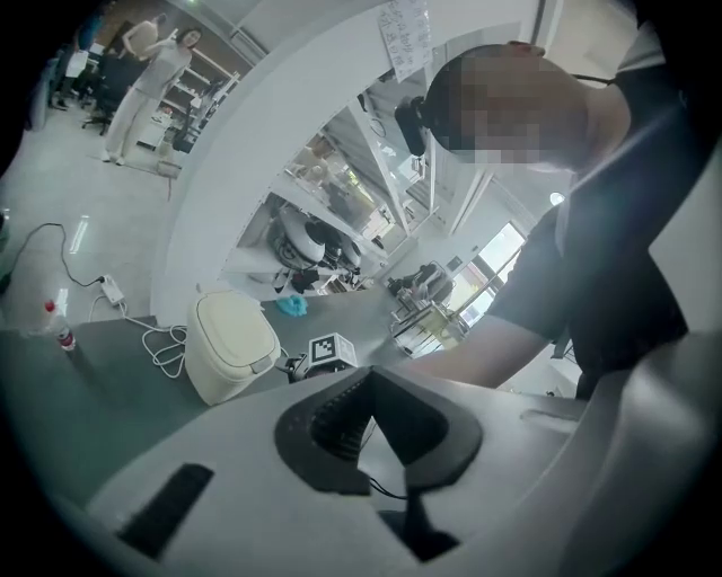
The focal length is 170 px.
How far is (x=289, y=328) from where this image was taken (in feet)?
3.53

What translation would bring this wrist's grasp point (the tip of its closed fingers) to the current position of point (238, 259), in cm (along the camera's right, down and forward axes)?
(-62.7, -18.2, 61.0)

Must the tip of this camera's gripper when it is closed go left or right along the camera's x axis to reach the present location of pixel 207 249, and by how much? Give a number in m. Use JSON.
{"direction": "left", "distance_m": 0.513}

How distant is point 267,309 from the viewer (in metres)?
1.04

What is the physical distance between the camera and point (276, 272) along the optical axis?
0.95 m

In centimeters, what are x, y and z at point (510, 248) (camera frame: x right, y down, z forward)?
(479.2, -123.7, 456.6)

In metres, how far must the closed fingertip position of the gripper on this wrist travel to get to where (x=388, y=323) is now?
2.63

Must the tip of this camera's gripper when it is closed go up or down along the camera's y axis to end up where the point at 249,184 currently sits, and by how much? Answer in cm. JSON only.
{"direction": "up", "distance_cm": 34.5}

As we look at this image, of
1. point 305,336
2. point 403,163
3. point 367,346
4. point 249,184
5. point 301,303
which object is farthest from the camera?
point 367,346

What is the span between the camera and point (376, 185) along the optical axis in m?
1.31

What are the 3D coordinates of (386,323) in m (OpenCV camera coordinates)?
(0.326, 0.585, 2.559)

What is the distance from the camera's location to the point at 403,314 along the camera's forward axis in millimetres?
3549

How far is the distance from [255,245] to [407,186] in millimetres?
1183

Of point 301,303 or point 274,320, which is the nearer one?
point 274,320

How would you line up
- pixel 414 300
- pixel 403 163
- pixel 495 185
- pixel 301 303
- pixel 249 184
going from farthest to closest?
1. pixel 495 185
2. pixel 414 300
3. pixel 301 303
4. pixel 403 163
5. pixel 249 184

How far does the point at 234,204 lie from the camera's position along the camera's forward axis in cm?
40.0

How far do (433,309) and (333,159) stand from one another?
2155mm

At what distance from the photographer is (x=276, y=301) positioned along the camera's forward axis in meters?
1.15

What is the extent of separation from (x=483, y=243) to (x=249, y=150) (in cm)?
618.5

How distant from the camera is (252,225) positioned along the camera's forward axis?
744mm

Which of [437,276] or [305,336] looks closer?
[305,336]

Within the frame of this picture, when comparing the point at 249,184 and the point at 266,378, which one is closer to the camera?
the point at 249,184

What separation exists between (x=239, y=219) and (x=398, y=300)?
13.447ft

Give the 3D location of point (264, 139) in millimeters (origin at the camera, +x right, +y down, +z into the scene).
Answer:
(-257, -376, 317)

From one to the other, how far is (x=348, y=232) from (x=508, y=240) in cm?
604.1

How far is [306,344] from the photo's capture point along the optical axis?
1096 millimetres

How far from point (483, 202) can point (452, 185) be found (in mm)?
2633
